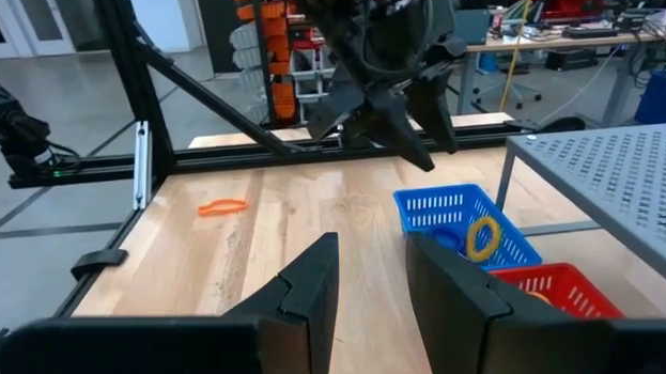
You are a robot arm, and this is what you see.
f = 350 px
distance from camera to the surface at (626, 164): 31.5 cm
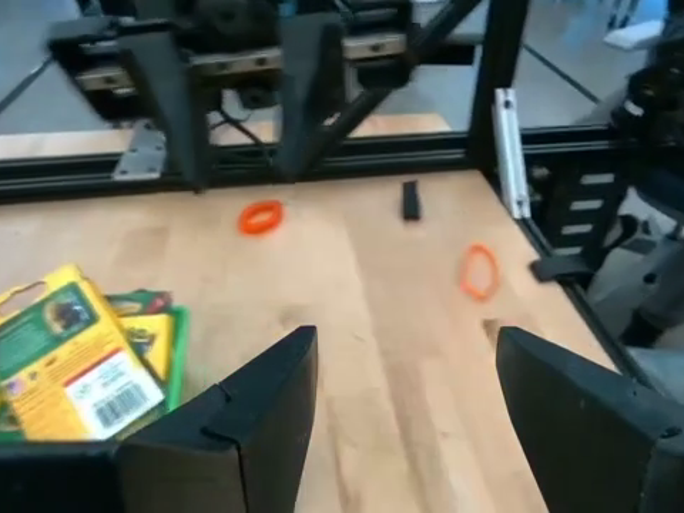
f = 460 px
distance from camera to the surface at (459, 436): 31.5 cm
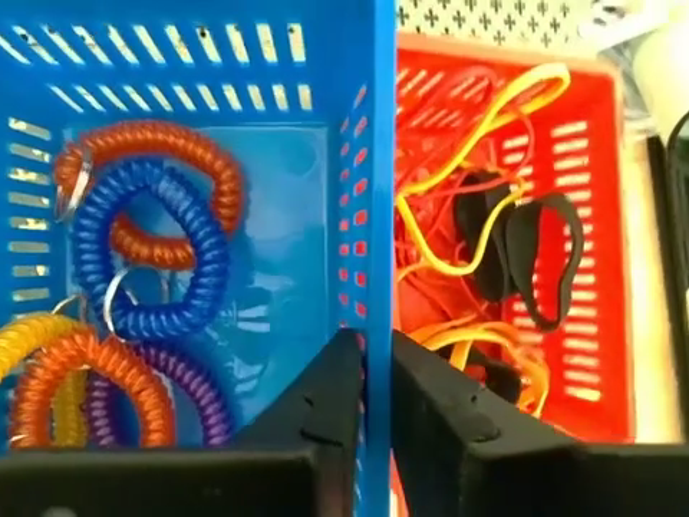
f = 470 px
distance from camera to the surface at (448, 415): 6.6 cm
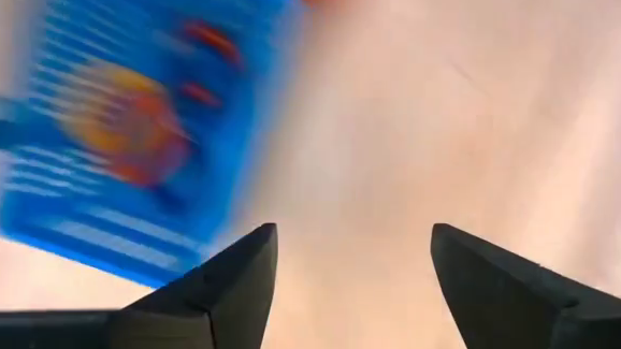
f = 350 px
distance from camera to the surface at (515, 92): 19.8 cm
